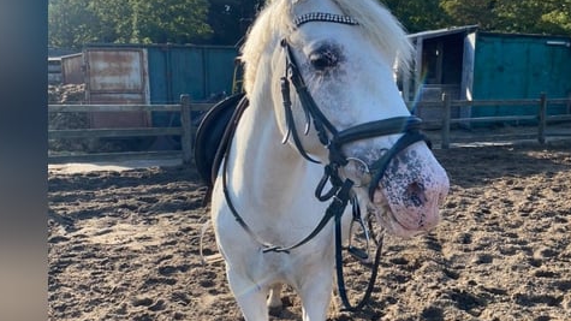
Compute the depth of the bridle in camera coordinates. 1.55 m.
